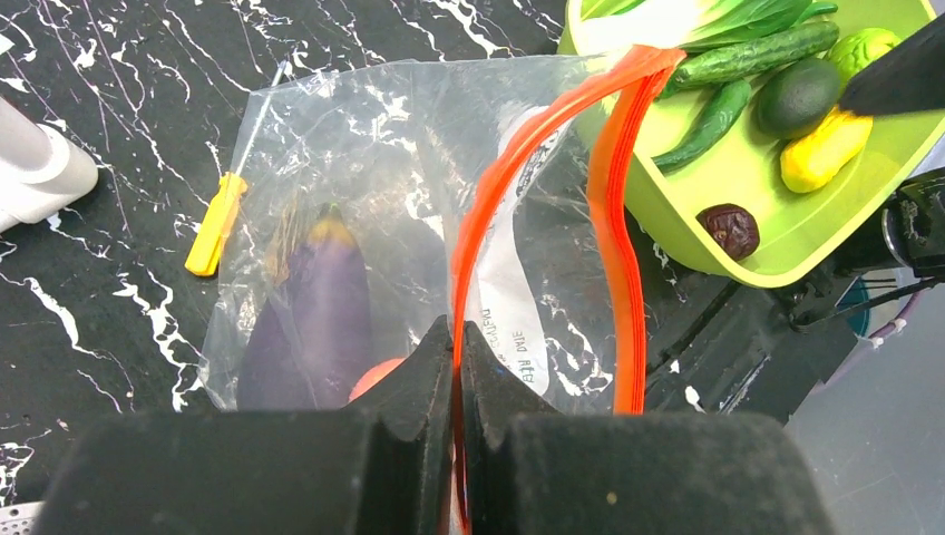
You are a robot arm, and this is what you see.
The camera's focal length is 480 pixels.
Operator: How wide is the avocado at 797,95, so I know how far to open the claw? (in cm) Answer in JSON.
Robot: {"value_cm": 5.6}
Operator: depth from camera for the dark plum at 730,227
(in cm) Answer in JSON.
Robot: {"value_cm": 38.5}
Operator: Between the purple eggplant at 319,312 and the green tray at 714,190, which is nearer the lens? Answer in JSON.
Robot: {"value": "purple eggplant"}
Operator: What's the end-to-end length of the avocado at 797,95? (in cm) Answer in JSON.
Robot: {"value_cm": 8.1}
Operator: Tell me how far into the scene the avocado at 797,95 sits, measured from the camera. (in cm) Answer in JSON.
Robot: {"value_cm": 41.6}
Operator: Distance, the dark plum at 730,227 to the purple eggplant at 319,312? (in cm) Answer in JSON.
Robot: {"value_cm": 32.3}
